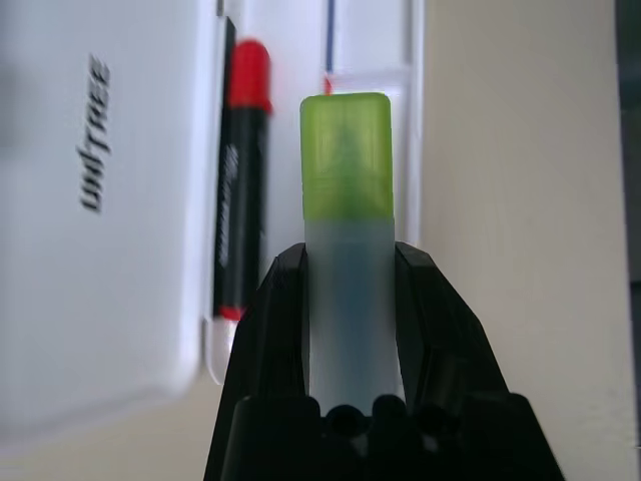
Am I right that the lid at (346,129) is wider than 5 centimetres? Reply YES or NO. NO.
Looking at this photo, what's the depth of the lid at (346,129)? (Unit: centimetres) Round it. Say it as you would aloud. Eleven centimetres.
